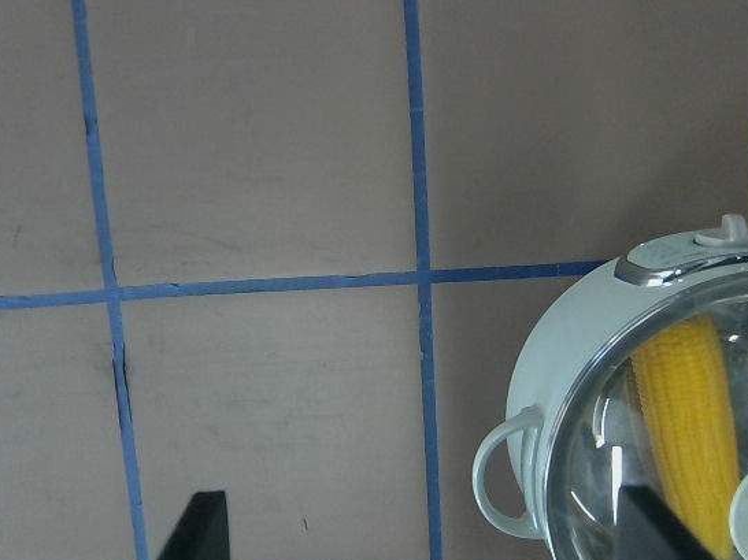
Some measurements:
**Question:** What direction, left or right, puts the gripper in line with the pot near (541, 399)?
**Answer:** right

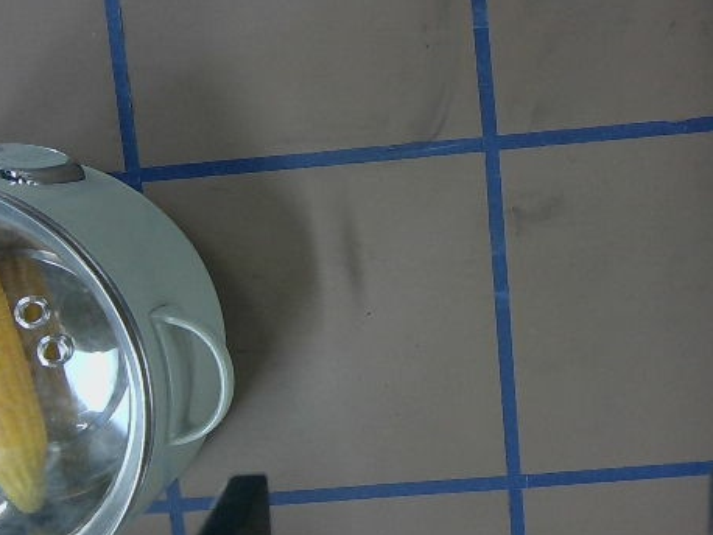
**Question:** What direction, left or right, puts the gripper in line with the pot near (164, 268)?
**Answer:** left

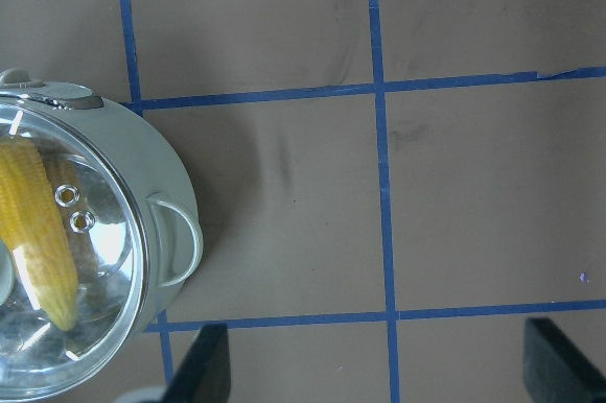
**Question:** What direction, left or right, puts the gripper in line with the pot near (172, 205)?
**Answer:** left

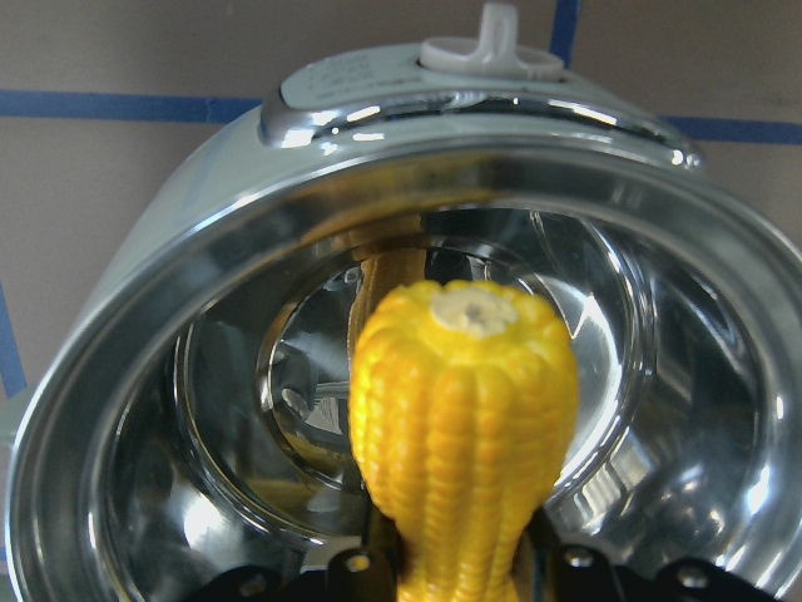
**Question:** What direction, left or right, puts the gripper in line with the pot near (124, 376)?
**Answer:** left

